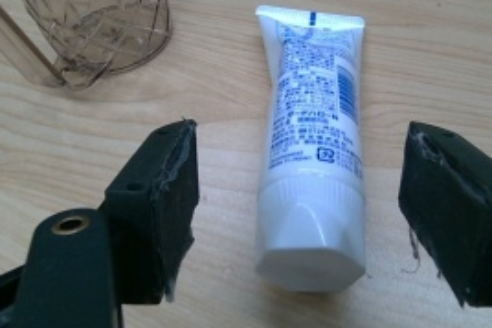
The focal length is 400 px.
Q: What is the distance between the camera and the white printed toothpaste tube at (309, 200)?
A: Approximately 12.7 cm.
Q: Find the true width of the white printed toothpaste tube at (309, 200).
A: Approximately 3.4 cm.
